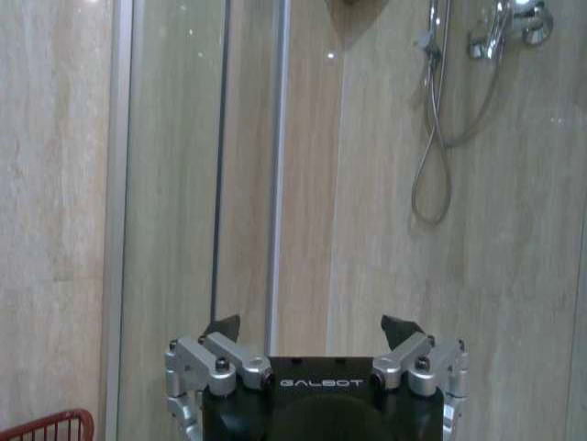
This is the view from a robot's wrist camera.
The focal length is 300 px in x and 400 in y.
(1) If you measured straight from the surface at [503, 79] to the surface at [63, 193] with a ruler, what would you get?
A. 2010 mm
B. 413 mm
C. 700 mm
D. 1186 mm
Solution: D
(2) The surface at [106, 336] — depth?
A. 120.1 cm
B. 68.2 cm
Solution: B
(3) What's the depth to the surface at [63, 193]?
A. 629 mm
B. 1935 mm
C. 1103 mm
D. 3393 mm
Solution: A
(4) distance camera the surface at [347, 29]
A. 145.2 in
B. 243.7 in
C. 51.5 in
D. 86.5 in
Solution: C
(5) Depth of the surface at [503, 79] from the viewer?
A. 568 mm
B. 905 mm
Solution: B
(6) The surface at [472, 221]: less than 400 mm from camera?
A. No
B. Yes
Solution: A
